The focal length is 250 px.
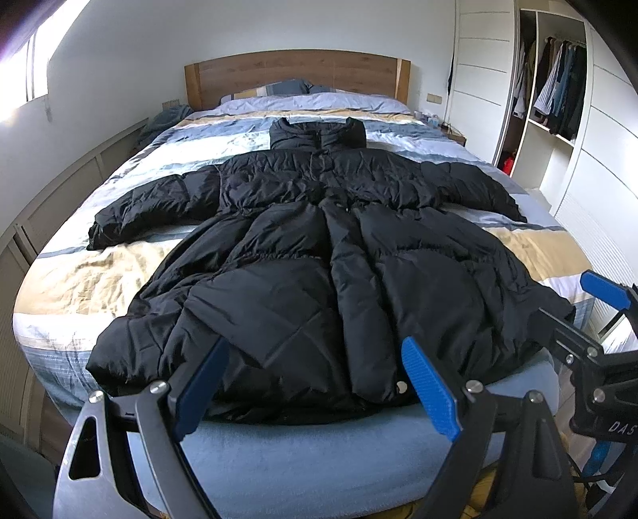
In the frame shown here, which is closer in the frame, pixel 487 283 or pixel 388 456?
pixel 388 456

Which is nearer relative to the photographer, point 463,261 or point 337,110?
point 463,261

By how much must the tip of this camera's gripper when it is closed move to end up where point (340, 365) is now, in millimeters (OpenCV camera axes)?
(18, 38, 42)

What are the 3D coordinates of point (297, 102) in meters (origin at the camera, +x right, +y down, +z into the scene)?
(-0.123, -1.085, 1.347)

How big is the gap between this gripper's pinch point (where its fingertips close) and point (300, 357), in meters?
0.050

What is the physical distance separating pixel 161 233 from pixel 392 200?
43.1cm

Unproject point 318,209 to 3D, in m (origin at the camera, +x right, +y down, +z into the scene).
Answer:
(0.003, -0.083, 0.343)

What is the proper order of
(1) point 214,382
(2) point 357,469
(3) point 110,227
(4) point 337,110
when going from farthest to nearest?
(4) point 337,110 → (3) point 110,227 → (2) point 357,469 → (1) point 214,382

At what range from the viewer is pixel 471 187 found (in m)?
0.474

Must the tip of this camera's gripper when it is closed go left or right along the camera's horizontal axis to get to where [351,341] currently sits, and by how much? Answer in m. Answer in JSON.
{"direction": "right", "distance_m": 0.028}

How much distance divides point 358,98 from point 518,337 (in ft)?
5.651

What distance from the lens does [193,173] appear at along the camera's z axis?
49.3 cm

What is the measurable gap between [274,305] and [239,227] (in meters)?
0.173

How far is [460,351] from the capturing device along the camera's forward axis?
0.624 ft

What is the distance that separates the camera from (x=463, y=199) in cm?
47.3

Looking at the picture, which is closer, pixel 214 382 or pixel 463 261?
pixel 214 382

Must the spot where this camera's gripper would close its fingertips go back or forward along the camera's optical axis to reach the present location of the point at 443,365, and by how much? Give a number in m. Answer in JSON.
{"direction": "back", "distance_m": 0.054}

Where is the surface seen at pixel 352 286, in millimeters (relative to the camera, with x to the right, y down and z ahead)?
(34, 17, 228)

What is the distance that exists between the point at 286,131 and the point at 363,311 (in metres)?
0.621

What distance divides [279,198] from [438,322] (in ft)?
1.003

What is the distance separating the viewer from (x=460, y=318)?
8.32 inches

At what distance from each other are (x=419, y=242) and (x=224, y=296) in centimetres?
24.2

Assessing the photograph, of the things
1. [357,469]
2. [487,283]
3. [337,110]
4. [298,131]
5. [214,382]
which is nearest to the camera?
[214,382]

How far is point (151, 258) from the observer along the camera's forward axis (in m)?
0.349

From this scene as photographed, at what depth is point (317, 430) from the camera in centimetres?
19.5

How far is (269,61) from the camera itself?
1.325 metres

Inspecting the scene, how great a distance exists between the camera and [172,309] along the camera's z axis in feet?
0.670
